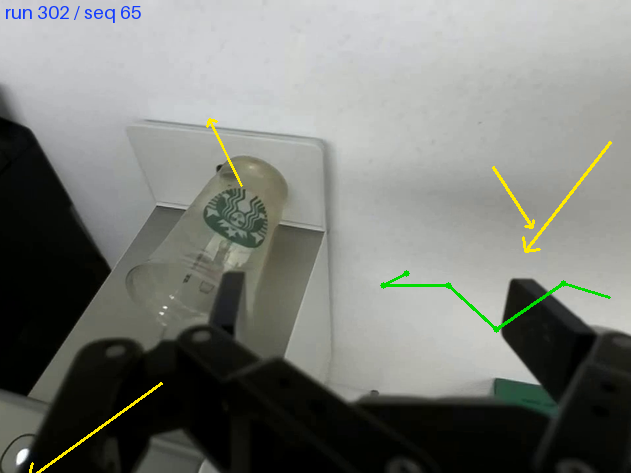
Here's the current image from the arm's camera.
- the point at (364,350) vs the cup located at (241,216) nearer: the cup located at (241,216)
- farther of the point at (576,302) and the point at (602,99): the point at (576,302)
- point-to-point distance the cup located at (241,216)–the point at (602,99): 10in
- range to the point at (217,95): 16in
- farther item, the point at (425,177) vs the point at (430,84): the point at (425,177)
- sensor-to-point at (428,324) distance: 22in
